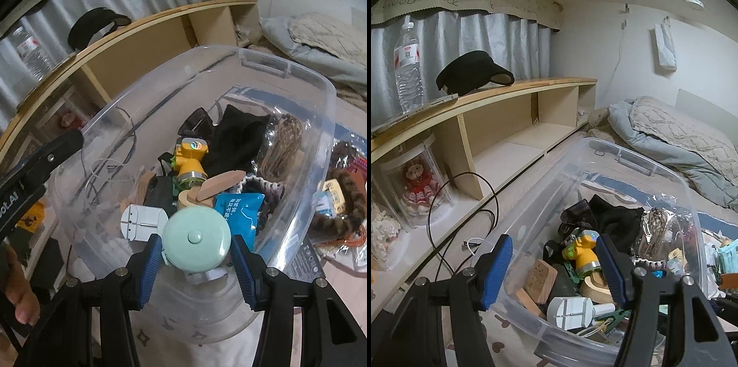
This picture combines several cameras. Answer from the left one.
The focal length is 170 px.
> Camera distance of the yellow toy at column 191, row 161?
about 27.9 centimetres
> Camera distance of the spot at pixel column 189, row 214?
about 11.7 centimetres
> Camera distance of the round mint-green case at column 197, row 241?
about 11.0 centimetres
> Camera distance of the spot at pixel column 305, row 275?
about 17.7 centimetres
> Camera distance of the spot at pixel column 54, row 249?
about 41.5 centimetres
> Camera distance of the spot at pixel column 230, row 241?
about 11.2 centimetres
